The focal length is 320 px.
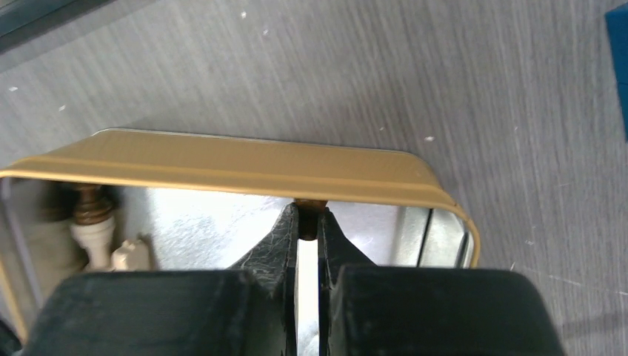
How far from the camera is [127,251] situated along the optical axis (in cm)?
17.0

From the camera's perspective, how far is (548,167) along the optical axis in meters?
0.161

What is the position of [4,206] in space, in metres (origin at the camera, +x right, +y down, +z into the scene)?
(-0.119, 0.010, 0.121)

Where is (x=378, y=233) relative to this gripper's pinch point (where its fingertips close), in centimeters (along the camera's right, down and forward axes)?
(3.7, 1.3, 2.7)

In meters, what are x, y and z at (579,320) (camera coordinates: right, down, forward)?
(0.164, 0.087, 0.197)

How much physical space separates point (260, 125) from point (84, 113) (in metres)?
0.088

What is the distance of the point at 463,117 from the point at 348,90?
57mm

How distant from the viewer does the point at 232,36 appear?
0.143 m

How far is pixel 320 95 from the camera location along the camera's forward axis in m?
0.151

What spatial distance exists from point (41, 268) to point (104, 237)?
27mm

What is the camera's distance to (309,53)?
0.145 m

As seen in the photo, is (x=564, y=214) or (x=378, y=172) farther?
(x=564, y=214)

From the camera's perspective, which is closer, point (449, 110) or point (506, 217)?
point (449, 110)

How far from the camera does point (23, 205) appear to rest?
0.423 feet

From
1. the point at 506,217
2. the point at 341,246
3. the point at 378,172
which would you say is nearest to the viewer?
the point at 341,246

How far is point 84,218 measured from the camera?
156 mm

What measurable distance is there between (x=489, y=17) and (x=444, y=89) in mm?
34

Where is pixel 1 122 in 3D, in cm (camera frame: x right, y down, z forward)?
(-15.9, -2.9, 16.1)

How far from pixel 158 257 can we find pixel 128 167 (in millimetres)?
88

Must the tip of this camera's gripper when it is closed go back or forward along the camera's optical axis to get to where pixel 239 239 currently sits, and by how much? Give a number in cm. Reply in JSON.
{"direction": "forward", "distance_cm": 3.1}

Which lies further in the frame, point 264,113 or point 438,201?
point 264,113

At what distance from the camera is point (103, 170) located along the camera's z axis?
114 millimetres

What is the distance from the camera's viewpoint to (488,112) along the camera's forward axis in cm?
15.2

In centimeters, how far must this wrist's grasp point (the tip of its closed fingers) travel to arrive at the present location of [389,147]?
5.2

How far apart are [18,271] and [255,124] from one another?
11.7 cm

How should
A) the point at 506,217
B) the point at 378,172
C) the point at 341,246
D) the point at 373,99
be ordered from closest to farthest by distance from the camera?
the point at 341,246, the point at 378,172, the point at 373,99, the point at 506,217

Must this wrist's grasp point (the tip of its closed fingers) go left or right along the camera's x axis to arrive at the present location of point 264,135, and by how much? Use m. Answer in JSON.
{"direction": "left", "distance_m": 0.023}
